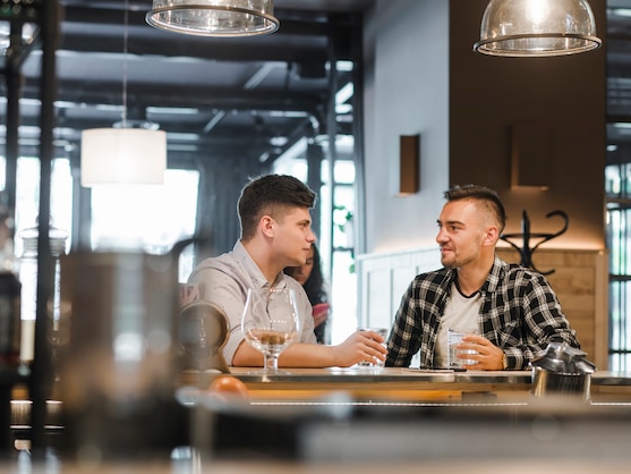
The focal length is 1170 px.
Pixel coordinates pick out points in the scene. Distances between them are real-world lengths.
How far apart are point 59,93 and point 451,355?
6.23 metres

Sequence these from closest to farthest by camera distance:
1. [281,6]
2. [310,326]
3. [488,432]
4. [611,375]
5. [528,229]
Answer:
[488,432], [611,375], [310,326], [528,229], [281,6]

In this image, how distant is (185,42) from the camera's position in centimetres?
864

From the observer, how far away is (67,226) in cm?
918

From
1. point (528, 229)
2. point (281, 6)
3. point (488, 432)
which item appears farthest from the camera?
point (281, 6)

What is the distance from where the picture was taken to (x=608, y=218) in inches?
294

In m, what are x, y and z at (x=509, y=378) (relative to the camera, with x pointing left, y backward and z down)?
(-0.55, -3.32, 0.40)

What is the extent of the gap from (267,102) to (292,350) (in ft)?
19.0

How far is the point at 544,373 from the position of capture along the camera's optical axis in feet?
9.93

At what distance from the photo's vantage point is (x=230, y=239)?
916 centimetres

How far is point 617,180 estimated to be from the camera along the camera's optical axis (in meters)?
7.48

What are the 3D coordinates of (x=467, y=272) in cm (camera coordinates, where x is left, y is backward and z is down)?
(-57, -440, 13)

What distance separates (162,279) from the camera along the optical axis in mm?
1159

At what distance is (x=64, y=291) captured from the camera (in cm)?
118

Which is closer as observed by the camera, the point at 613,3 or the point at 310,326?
the point at 310,326

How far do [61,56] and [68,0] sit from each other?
1.76 feet

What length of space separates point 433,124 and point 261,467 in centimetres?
638

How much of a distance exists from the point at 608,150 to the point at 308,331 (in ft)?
13.0

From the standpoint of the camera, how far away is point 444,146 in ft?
23.1

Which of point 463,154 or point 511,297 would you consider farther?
point 463,154

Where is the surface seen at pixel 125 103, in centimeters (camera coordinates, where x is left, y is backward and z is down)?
(146, -898, -102)

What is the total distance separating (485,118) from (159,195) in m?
3.13
